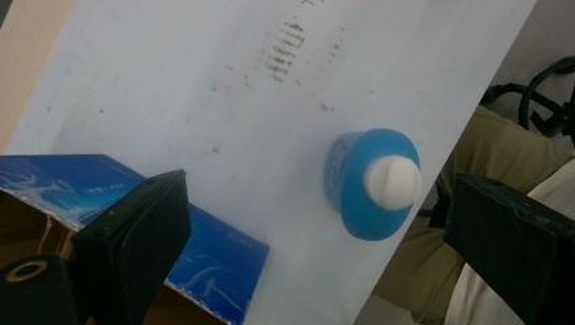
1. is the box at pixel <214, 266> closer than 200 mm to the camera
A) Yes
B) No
B
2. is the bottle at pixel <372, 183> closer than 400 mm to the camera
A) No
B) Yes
B
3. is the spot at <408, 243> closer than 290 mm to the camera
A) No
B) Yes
A
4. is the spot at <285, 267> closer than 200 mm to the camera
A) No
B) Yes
A
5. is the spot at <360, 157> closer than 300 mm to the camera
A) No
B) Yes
B
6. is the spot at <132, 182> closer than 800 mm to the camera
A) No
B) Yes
B
